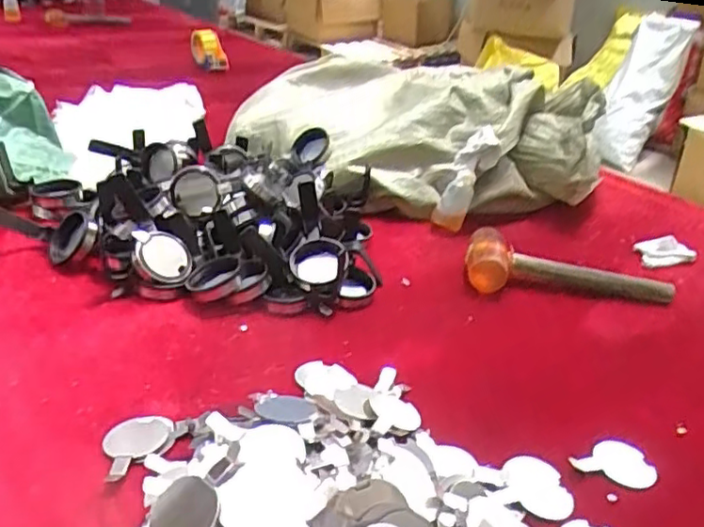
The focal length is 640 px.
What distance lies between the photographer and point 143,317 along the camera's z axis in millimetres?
757

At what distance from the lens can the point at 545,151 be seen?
1084 millimetres

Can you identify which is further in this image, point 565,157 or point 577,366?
point 565,157

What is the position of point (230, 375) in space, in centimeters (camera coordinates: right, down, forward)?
(-12.6, 11.6, 66.5)

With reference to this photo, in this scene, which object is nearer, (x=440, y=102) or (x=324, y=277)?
(x=324, y=277)

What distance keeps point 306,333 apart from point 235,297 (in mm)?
111

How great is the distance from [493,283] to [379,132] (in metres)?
0.342

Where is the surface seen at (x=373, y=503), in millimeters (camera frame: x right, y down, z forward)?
(15, 173, 462)

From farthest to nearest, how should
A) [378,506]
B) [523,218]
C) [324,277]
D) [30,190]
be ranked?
1. [523,218]
2. [30,190]
3. [324,277]
4. [378,506]

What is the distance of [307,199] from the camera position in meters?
0.834

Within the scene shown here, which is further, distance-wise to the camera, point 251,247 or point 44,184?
point 44,184

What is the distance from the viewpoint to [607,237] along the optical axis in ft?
3.481

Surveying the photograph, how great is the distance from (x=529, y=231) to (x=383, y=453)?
1.964ft

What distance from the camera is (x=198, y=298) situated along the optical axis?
0.776 metres

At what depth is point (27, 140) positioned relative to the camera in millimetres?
1076

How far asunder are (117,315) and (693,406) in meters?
0.652

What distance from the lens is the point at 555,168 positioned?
1092mm

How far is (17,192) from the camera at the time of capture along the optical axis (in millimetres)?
981

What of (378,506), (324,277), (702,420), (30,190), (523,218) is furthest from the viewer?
(523,218)

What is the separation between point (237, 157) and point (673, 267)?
74.0cm

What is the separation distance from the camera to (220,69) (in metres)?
2.260

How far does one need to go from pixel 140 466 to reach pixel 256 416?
0.103 meters

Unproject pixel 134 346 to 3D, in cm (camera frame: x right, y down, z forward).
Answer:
(-24.0, 9.2, 70.6)
